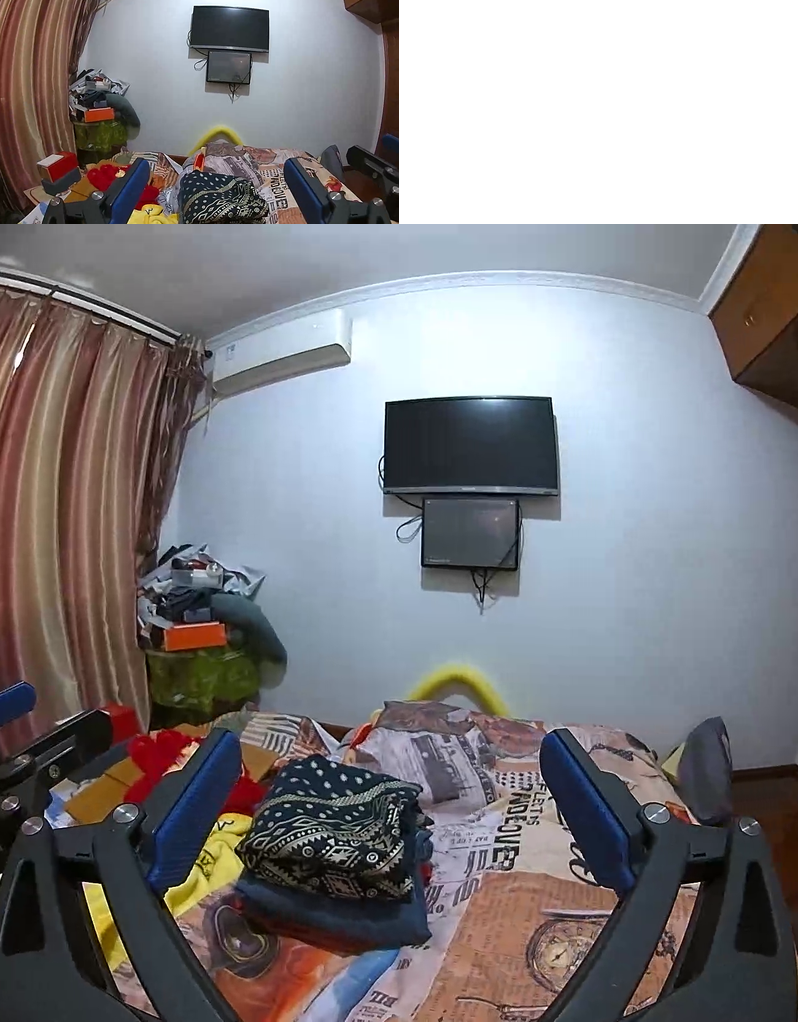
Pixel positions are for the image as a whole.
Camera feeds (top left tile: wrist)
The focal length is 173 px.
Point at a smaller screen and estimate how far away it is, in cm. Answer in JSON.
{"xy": [228, 71], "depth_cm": 150.0}
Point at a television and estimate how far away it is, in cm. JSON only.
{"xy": [229, 28], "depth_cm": 145.0}
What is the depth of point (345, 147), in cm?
163.4
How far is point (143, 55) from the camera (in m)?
1.59
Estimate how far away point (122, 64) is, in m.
1.61
